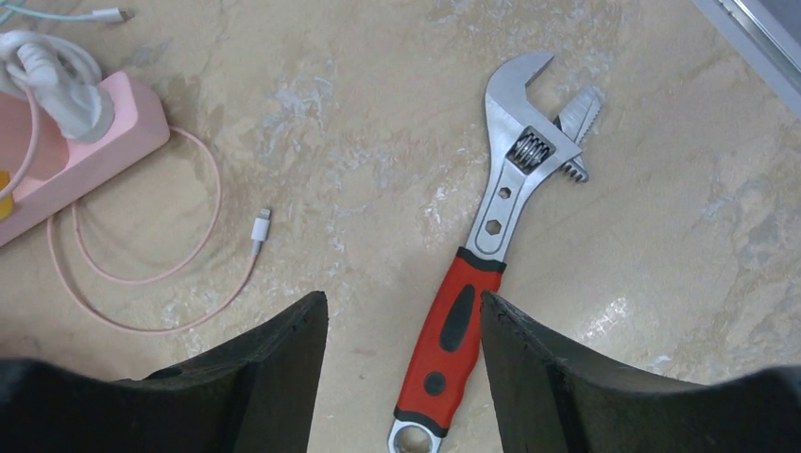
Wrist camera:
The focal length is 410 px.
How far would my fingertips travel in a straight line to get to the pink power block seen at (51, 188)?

The pink power block seen at (51, 188) is 9.7 inches away.

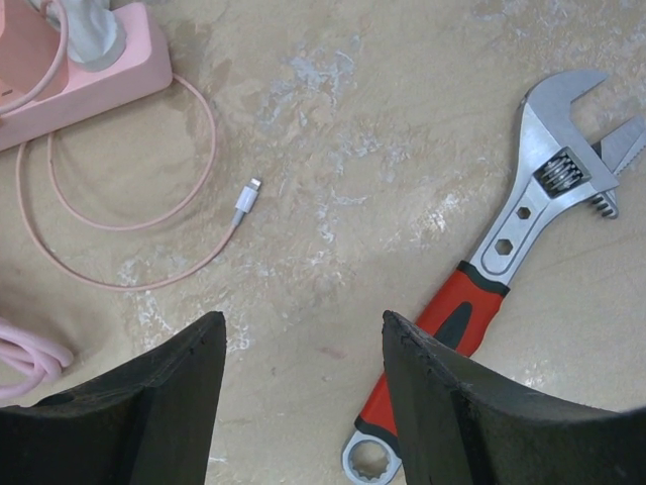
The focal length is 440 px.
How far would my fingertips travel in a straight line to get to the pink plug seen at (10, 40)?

The pink plug seen at (10, 40) is 7.9 inches away.

